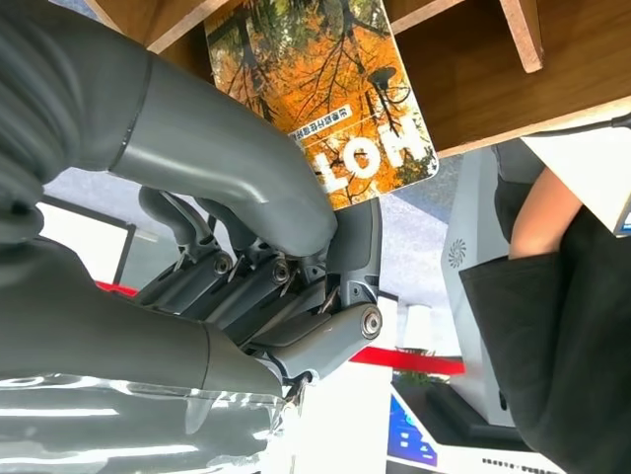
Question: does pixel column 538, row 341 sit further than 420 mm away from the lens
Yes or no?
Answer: Yes

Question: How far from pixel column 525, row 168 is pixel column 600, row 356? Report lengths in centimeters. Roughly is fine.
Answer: 30 cm

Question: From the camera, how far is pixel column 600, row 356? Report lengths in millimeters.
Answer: 525 mm

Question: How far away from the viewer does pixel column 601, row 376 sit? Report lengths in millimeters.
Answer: 522 mm

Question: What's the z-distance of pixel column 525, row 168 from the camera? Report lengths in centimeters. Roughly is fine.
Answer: 67 cm

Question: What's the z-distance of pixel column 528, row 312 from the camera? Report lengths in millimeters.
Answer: 586 mm

